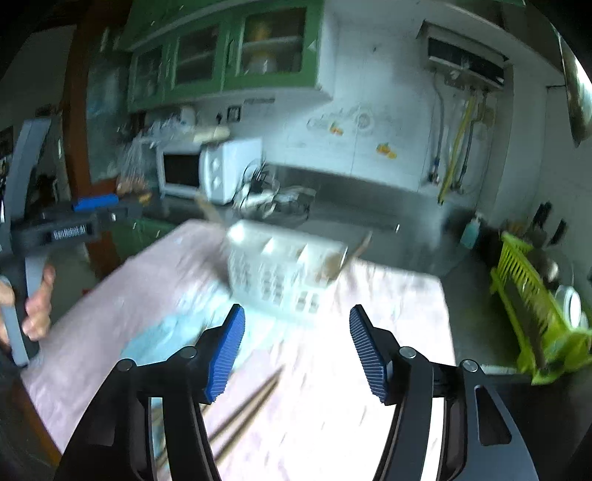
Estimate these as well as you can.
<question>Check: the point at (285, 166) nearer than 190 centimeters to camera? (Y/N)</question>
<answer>Y</answer>
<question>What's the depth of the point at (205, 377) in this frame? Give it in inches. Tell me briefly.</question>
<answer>The z-distance from the camera to the point at (205, 377) is 2.5 inches.</answer>
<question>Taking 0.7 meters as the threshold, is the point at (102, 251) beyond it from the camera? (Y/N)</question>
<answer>Y</answer>
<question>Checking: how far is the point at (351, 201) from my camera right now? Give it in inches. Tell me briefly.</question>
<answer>Relative to the camera, the point at (351, 201) sits at a depth of 41.4 inches.</answer>
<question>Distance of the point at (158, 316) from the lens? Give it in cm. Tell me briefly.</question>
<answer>The point at (158, 316) lies at roughly 37.1 centimeters from the camera.</answer>
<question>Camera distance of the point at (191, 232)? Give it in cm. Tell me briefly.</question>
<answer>The depth of the point at (191, 232) is 65.0 centimeters.</answer>
